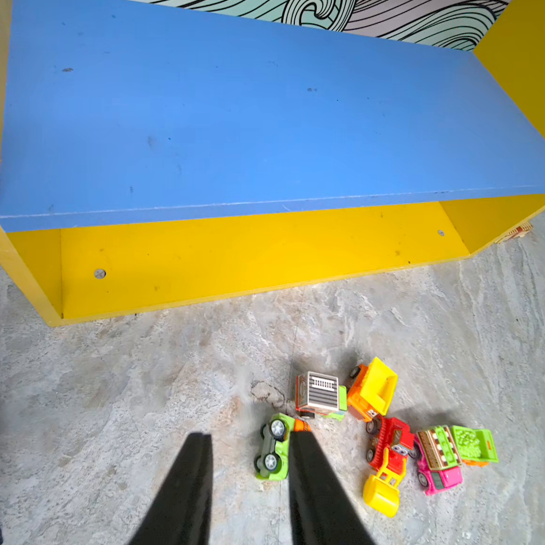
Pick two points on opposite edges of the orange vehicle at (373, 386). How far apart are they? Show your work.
Physical size ≈ 5.0 cm
Opposite edges: (352, 409), (390, 369)
Size in the image = √((390 − 352)² + (409 − 369)²) = 55 px
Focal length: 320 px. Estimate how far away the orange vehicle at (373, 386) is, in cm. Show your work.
Distance = focal length × physical size ÷ size in the image = 320 × 5.0 ÷ 55 = 29.1 cm
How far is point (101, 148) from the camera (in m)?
0.19
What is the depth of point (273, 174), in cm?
21.4
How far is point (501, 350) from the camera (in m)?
0.38
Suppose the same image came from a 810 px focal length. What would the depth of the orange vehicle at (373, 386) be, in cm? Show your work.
Distance = focal length × physical size ÷ size in the image = 810 × 5.0 ÷ 55 = 73.6 cm
